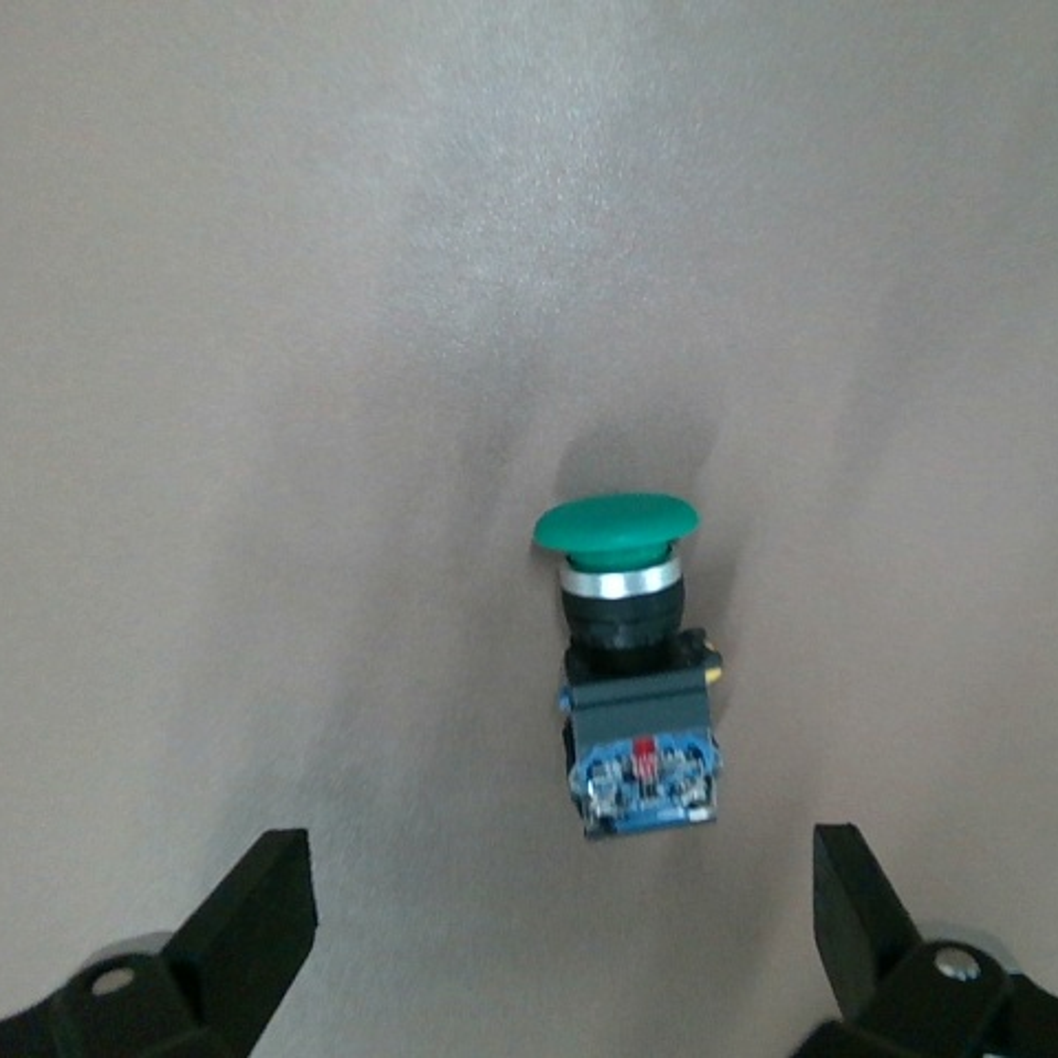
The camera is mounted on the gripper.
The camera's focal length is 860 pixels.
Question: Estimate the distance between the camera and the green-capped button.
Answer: 19 centimeters.

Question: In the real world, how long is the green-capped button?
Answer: 4 centimeters.

